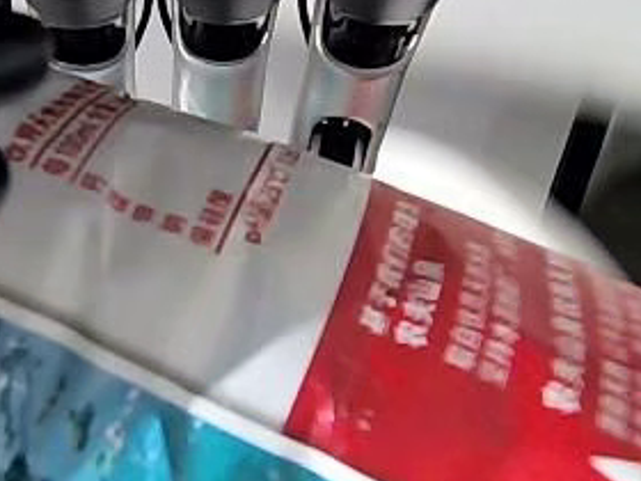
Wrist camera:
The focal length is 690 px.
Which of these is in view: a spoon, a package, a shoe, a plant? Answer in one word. Package
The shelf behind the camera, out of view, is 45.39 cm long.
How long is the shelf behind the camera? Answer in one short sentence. The shelf behind the camera is 45.39 cm long.
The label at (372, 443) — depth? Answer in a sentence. It's roughly 0.075 m from the lens.
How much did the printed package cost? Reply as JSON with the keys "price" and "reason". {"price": null, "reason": "The photo doesn't show what the package cost, so I can't tell."}
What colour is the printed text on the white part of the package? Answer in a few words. Dark red
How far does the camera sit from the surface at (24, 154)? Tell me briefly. Depth: 0.084 m.
